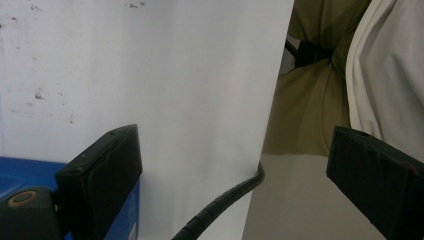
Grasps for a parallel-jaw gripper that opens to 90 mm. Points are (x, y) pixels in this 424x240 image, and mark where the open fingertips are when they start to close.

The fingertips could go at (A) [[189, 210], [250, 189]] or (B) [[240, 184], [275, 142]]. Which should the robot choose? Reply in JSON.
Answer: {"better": "A", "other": "misses"}

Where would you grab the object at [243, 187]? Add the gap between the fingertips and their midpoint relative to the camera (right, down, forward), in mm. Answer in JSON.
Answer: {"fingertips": [[196, 185], [273, 223]], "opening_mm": 74, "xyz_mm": [20, 69, 176]}

